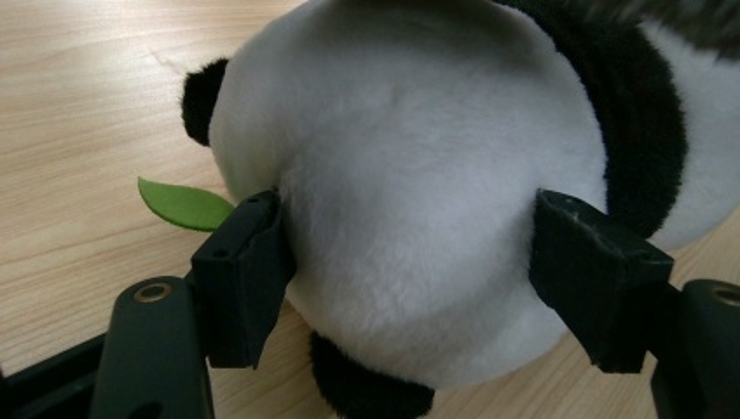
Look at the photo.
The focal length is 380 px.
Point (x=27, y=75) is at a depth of 0.191 m.
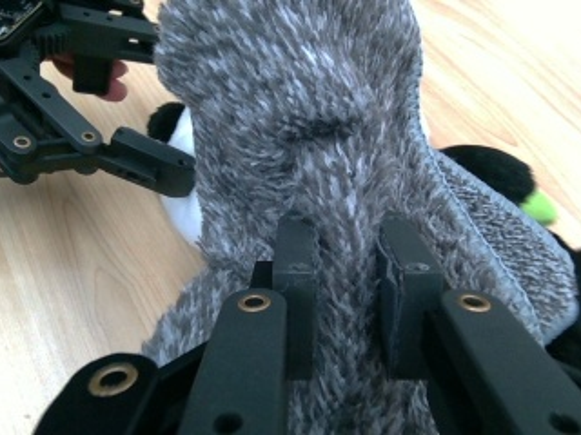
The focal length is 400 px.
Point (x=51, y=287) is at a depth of 0.250 m.
